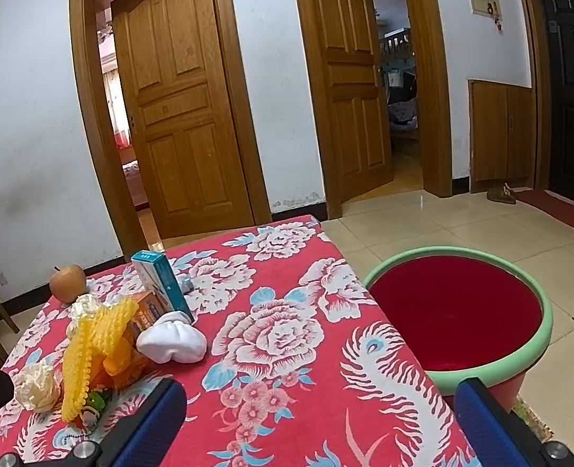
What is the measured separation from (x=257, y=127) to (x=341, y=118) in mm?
700

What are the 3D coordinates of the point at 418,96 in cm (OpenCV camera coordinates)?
(93.7, -105.8, 213.7)

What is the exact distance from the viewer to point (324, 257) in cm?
43.6

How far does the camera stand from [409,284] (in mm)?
437

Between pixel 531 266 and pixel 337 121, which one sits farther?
pixel 337 121

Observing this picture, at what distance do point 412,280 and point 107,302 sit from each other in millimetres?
466

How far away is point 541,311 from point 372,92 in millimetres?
2453

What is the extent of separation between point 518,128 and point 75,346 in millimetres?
2874

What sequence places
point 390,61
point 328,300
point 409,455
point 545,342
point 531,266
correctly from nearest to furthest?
point 409,455, point 545,342, point 328,300, point 531,266, point 390,61

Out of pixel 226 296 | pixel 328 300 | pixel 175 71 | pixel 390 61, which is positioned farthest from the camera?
pixel 390 61

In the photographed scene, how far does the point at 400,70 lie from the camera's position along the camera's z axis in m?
3.75

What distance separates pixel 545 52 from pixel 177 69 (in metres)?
2.79

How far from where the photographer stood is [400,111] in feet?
12.98

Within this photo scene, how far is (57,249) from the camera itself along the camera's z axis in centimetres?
178.2

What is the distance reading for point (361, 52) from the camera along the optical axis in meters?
2.21

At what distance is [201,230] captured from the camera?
7.587 feet

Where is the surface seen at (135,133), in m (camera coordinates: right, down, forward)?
(-1.093, -0.750, 2.095)

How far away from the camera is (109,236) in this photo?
6.084ft

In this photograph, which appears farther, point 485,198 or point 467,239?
point 485,198

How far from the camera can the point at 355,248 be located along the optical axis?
5.488 feet

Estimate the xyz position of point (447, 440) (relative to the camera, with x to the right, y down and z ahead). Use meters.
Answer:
(0.104, 0.132, 0.161)

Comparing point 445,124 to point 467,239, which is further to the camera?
point 445,124

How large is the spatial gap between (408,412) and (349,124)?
7.595 feet
